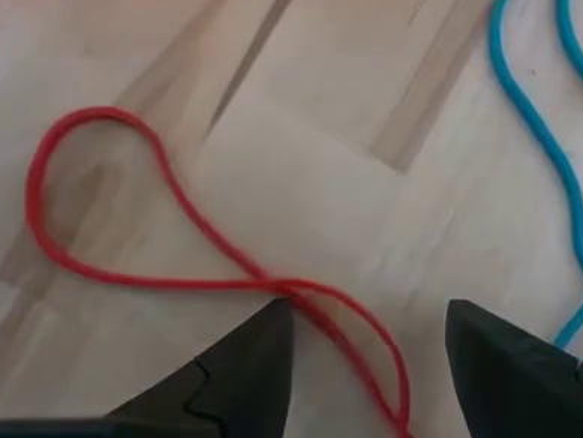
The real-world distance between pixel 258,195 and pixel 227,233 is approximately 1.1 cm.
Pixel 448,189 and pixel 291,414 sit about 6.3 cm from each other.
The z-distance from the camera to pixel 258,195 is 11.0 cm.
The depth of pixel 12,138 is 10.7 cm.
